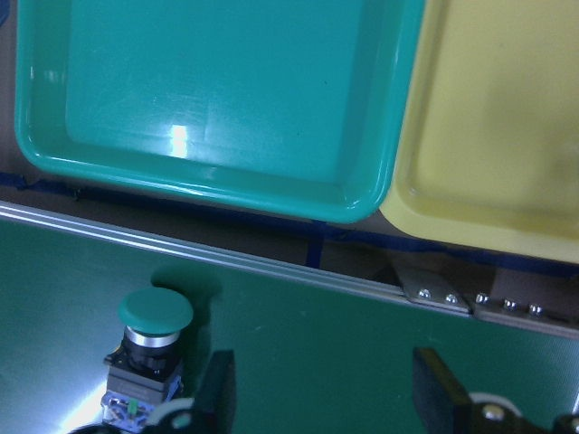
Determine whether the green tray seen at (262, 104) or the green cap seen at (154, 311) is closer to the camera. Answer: the green cap
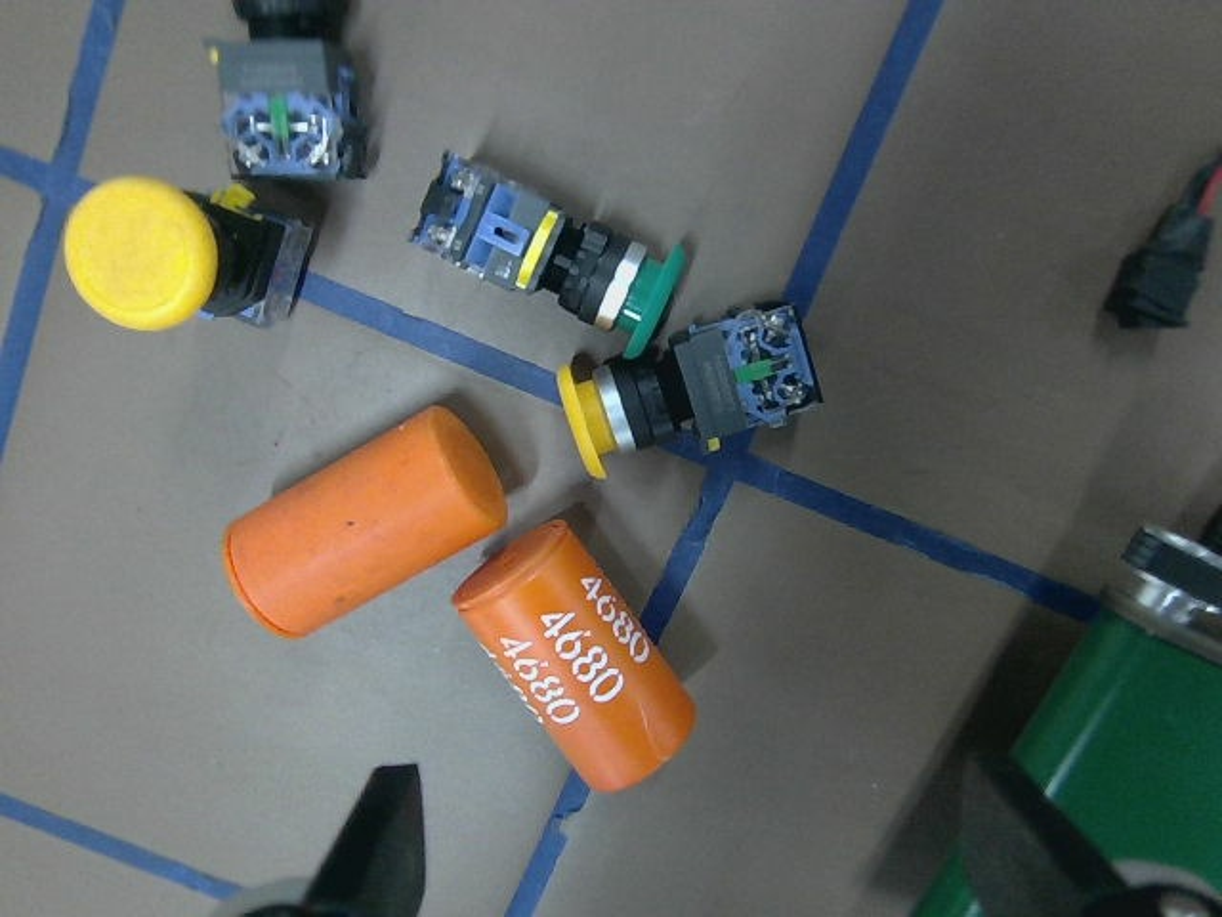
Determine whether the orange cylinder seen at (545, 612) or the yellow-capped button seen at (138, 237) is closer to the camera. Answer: the yellow-capped button
